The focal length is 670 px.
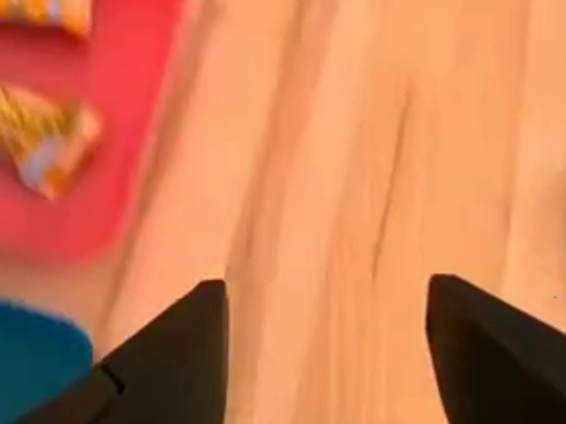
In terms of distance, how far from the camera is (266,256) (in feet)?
1.02

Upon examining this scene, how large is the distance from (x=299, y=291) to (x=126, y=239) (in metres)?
0.08

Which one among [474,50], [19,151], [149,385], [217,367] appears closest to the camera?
[149,385]

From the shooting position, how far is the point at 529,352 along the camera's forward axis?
0.08 metres

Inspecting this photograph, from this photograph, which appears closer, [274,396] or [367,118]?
[274,396]

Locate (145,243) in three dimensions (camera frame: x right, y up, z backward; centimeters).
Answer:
(-6.2, -1.4, -29.8)

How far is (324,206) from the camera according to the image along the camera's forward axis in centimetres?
32.4

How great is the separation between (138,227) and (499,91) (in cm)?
20.9

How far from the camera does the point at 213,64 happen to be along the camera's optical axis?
1.081 feet

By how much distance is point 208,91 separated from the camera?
0.33 m

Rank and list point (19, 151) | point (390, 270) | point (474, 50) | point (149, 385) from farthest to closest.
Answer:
1. point (474, 50)
2. point (390, 270)
3. point (19, 151)
4. point (149, 385)

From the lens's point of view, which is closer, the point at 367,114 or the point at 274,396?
the point at 274,396

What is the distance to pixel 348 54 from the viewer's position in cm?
35.1

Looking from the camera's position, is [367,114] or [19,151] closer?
[19,151]

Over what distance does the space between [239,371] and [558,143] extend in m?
0.21

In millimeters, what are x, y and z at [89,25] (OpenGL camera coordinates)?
(-93, 89, -312)

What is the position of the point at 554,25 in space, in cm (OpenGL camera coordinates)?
(16.0, 11.0, -39.1)

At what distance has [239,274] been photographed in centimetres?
30.6

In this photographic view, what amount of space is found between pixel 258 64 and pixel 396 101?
75 mm

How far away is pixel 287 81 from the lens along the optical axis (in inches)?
13.29

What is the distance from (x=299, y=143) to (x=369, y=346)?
0.338ft

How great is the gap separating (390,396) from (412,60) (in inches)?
6.88

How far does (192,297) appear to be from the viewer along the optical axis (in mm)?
98
